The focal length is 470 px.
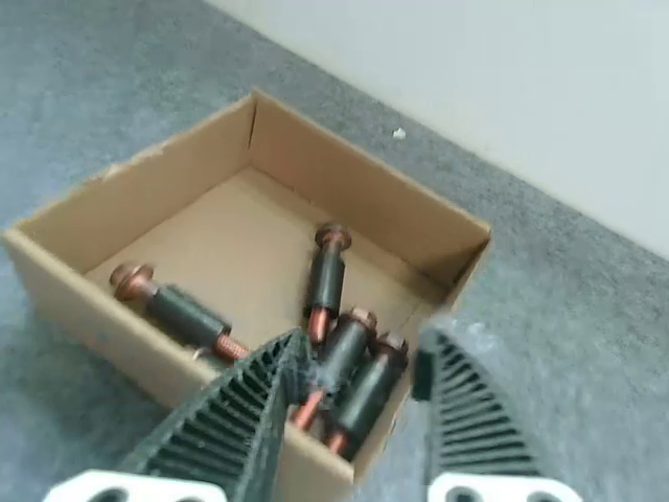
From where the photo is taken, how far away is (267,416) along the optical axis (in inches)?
3.68

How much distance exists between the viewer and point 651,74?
294mm

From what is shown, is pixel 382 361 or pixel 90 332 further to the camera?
pixel 382 361

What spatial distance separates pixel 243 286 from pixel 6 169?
14.2 cm

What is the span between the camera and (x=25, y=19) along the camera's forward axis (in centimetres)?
34.4

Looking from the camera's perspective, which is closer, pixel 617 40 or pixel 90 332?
pixel 90 332

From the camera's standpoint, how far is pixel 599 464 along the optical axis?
0.229 m

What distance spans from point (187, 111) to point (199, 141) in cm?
9.6

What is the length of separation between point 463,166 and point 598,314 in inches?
5.62

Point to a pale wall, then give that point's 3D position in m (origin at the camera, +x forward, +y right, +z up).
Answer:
[523, 85], at (0.336, 0.126, 0.118)

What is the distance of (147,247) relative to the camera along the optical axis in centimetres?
23.9

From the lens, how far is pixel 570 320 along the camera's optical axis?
288mm

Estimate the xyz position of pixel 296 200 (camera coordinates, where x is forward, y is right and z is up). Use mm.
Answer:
(289, -31, 31)

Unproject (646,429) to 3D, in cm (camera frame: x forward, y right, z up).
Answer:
(25.0, 15.9, -9.4)

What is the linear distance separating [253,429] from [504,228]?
0.276 metres

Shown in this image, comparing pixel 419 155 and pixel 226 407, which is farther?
pixel 419 155

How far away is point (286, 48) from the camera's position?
41.4cm

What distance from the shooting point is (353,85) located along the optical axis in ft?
1.327
